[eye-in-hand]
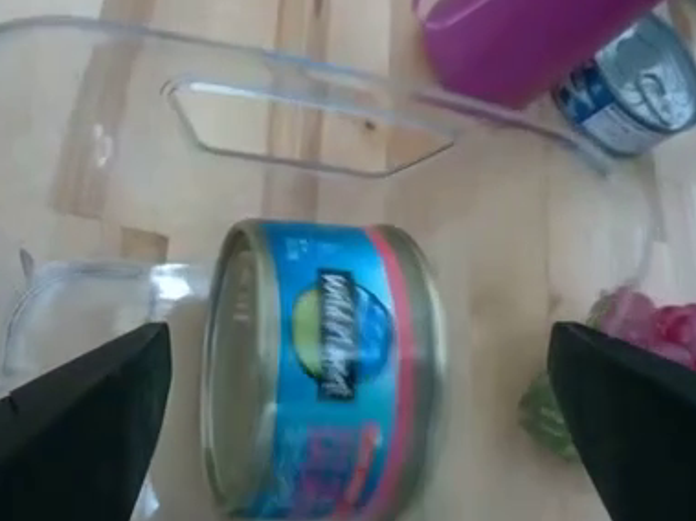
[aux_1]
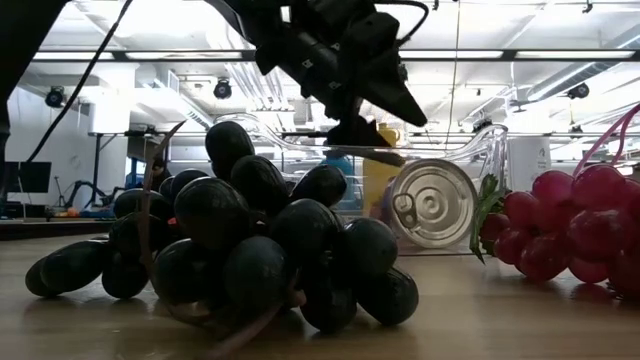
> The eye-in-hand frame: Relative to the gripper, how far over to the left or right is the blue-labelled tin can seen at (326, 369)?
7 mm to the left
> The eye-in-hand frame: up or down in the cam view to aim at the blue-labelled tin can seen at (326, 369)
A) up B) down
B) down
